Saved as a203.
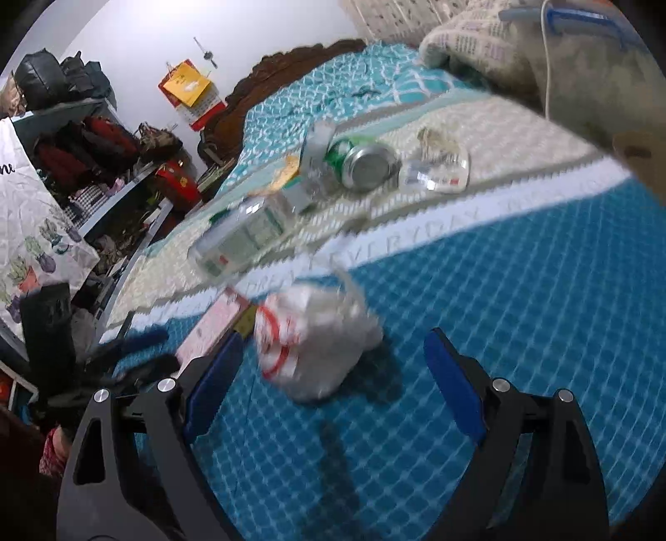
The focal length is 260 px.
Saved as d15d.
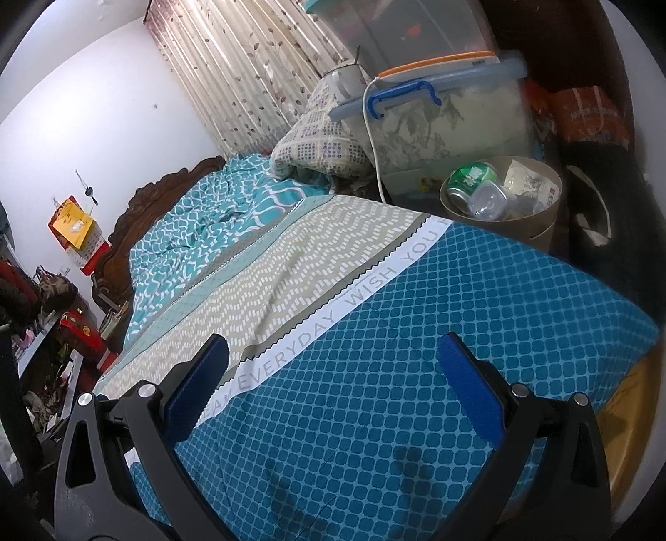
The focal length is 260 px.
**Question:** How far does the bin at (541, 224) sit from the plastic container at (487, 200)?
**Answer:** around 90 millimeters

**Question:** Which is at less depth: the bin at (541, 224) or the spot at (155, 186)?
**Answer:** the bin at (541, 224)

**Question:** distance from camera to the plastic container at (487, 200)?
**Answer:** around 301 millimeters

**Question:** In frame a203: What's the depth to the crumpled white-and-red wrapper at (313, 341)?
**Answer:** around 125 millimeters

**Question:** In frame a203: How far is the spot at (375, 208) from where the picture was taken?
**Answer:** around 269 millimeters

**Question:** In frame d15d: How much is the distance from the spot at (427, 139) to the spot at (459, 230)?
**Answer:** around 292 millimeters

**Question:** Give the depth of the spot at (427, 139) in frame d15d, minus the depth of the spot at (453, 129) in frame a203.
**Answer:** 150 millimeters

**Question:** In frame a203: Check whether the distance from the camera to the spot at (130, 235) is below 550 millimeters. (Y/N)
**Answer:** N

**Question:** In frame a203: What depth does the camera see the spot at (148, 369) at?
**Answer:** around 136 millimeters

